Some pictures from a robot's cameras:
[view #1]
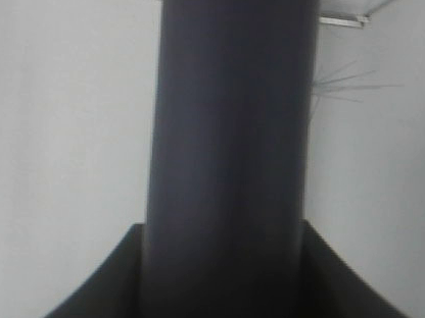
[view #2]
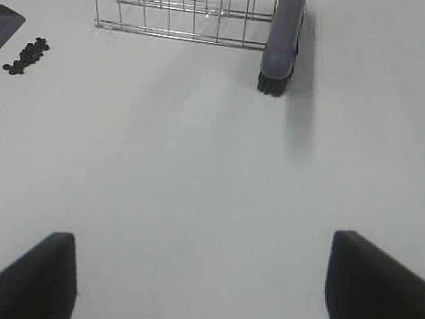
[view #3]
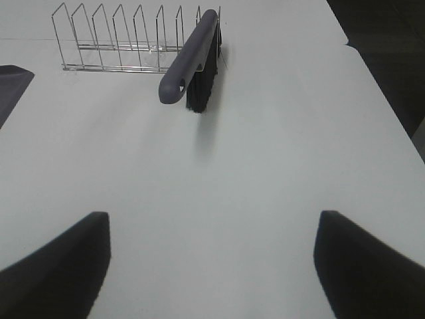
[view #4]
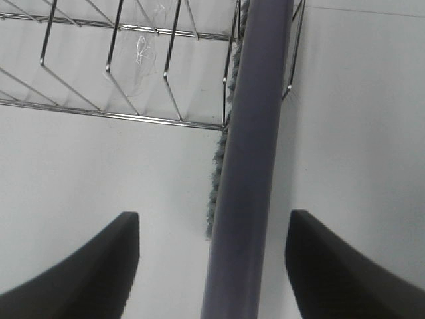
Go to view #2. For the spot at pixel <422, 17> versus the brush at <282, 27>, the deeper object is the spot at pixel <422, 17>.
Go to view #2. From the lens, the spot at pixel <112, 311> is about 14.4 inches away.
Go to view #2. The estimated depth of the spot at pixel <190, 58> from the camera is 24.0 inches.
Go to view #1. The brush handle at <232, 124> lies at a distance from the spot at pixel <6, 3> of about 9.2 inches.
